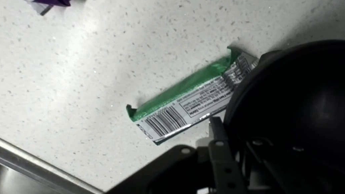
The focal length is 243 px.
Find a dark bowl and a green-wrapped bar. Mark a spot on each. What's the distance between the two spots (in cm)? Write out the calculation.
Dark bowl: at (318, 99), depth: about 17.7 cm
Green-wrapped bar: at (185, 97), depth: about 21.1 cm
Gap in the image plane: about 9.6 cm
Depth gap = 21.1 - 17.7 = 3.4 cm
Straight-line distance = sqrt(gap in the image plane^2 + depth gap^2) = sqrt(9.6^2 + 3.4^2) = 10.2 cm
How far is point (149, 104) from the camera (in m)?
0.23
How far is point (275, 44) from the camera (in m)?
0.20
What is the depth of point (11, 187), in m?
0.54
